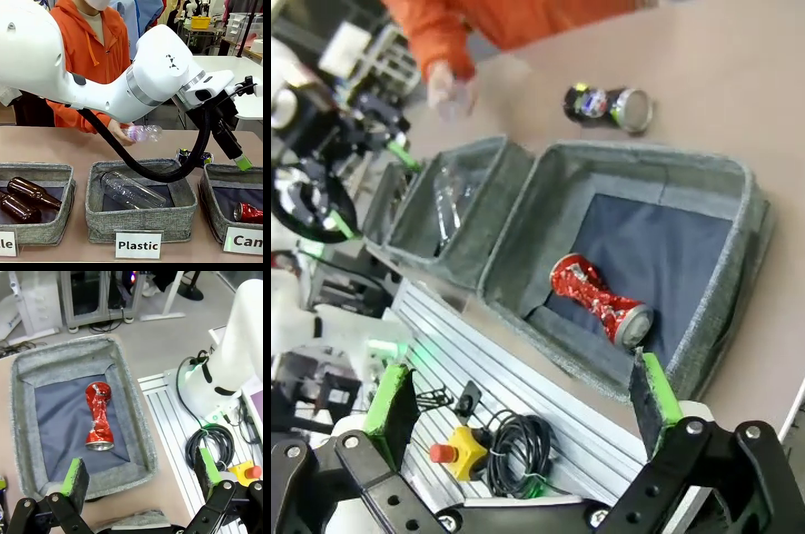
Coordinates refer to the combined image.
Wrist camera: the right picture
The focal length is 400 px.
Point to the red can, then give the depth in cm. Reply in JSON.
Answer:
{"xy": [601, 300], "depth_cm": 41.2}

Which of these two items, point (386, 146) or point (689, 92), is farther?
point (689, 92)

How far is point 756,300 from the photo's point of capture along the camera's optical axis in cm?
33.6

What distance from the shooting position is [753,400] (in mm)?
306

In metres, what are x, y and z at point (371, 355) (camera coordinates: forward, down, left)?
(1.032, 0.242, 0.454)

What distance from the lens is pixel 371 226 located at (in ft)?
3.387

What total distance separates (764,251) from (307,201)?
46.8 cm

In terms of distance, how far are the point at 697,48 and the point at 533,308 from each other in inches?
16.74

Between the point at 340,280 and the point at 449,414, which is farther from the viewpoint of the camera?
the point at 340,280

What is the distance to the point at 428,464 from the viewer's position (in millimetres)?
815

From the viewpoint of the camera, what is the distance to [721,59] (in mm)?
442

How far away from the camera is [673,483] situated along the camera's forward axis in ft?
0.266

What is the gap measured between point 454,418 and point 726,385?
63.0 centimetres

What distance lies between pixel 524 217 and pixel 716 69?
319 mm

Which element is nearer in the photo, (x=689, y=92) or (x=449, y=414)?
(x=689, y=92)

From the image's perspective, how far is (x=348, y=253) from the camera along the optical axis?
2.789 m

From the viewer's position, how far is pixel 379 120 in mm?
382

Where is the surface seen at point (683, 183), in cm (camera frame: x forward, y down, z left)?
(41.7, -9.1, -15.8)
